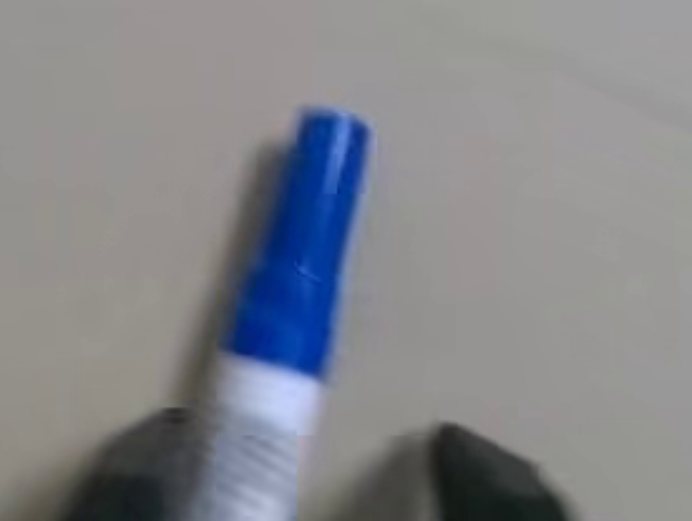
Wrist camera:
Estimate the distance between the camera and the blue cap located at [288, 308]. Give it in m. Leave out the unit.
0.14
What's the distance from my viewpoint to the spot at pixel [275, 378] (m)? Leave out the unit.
0.14
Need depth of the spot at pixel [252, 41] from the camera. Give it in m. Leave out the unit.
0.15
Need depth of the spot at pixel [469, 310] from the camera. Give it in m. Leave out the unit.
0.15
